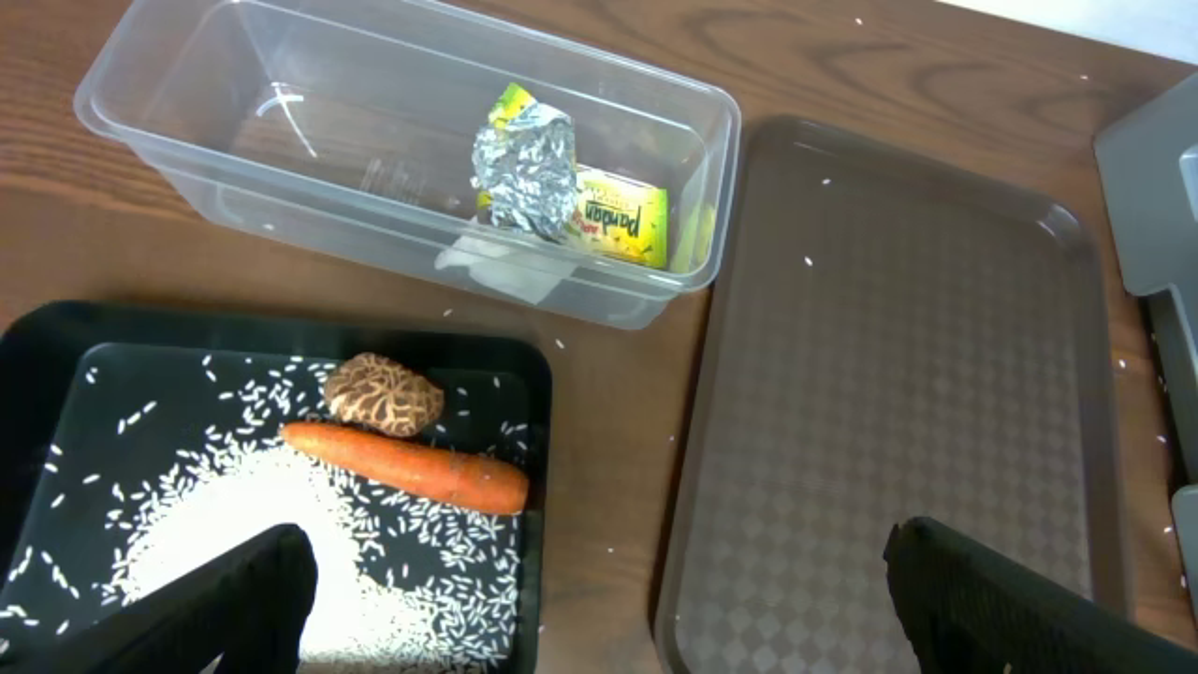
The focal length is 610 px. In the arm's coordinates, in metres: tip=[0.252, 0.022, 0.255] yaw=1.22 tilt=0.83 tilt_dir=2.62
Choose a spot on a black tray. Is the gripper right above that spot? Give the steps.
Black tray: pixel (72, 337)
Spot straight below the gripper: (511, 562)
Gap right in the image ~ -0.245 m
Gap up in the image ~ 0.110 m
Image right, in the arm's axes = (cos(yaw), sin(yaw)) = (cos(1.22), sin(1.22)) = (0.344, 0.939)
Image up, in the arm's axes = (-sin(yaw), cos(yaw)) = (-0.939, 0.344)
Move = gap right * image right + gap up * image up = -0.245 * (0.344, 0.939) + 0.110 * (-0.939, 0.344) = (-0.188, -0.192) m
Target = tip + move = (0.252, 0.022) + (-0.188, -0.192) = (0.064, -0.170) m
Length of the move = sqrt((-0.188)**2 + (-0.192)**2) = 0.269 m
Lined up (within 0.02 m)? 0.269 >= 0.02, so no
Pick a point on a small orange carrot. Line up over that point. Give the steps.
Small orange carrot: pixel (476, 483)
Spot straight below the gripper: (511, 562)
Gap right in the image ~ -0.023 m
Gap up in the image ~ 0.039 m
Image right, in the arm's axes = (cos(yaw), sin(yaw)) = (cos(1.22), sin(1.22)) = (0.344, 0.939)
Image up, in the arm's axes = (-sin(yaw), cos(yaw)) = (-0.939, 0.344)
Move = gap right * image right + gap up * image up = -0.023 * (0.344, 0.939) + 0.039 * (-0.939, 0.344) = (-0.045, -0.008) m
Target = tip + move = (0.252, 0.022) + (-0.045, -0.008) = (0.207, 0.014) m
Length of the move = sqrt((-0.045)**2 + (-0.008)**2) = 0.046 m
Lined up already (within 0.02 m)? 0.046 >= 0.02, so no
